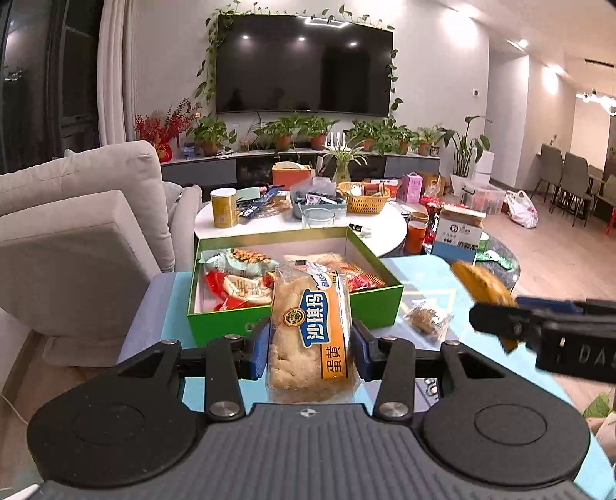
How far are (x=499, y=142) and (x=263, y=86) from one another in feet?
10.695

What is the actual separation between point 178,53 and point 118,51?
538 mm

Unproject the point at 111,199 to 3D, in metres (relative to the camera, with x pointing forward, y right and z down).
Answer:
(0.381, -0.317, -0.094)

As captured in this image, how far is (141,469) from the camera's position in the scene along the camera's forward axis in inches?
1.41

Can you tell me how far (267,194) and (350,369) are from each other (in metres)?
0.992

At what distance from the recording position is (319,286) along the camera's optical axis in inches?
5.81

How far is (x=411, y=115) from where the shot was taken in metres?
2.512

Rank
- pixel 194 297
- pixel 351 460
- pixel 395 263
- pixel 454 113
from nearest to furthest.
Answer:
pixel 351 460
pixel 194 297
pixel 395 263
pixel 454 113

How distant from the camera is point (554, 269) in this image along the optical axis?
156.3 centimetres

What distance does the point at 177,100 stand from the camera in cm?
195.4

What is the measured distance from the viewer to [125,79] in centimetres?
159.5

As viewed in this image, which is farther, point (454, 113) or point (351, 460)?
point (454, 113)

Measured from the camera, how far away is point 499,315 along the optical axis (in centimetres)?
11.1

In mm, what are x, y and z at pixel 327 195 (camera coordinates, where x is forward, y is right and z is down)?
(1037, 73, -227)

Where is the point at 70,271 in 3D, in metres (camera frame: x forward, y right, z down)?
(0.407, -0.446, 0.026)

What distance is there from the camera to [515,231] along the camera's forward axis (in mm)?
2116

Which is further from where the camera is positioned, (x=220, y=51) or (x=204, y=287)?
(x=220, y=51)

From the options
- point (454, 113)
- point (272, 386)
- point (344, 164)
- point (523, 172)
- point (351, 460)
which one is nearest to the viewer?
point (351, 460)

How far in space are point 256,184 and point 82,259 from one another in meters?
2.019

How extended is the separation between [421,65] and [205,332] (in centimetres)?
308.8

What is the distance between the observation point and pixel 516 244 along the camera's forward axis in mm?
1886

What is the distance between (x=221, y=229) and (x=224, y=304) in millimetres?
600

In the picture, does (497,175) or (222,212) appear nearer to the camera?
(222,212)
